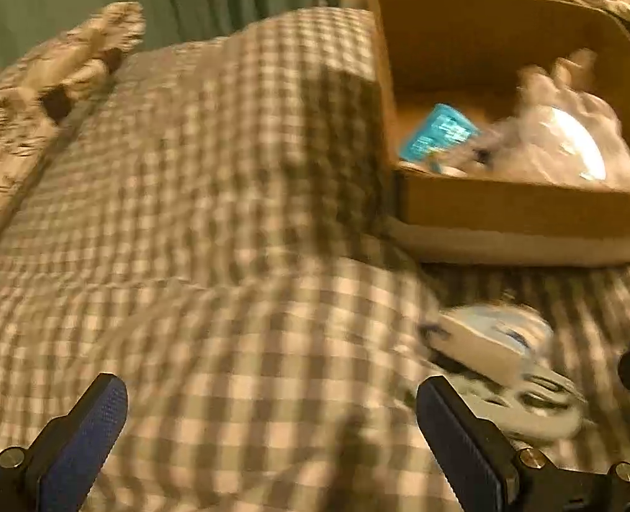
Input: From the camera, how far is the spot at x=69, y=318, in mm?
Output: about 218 millimetres
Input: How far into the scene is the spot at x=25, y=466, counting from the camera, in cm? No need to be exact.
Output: about 5 centimetres
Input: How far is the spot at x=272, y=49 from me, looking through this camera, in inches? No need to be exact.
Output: about 12 inches
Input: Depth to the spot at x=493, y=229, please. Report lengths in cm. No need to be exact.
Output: about 19 centimetres
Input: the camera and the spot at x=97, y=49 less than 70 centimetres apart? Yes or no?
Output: yes
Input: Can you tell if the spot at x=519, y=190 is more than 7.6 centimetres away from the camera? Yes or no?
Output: yes
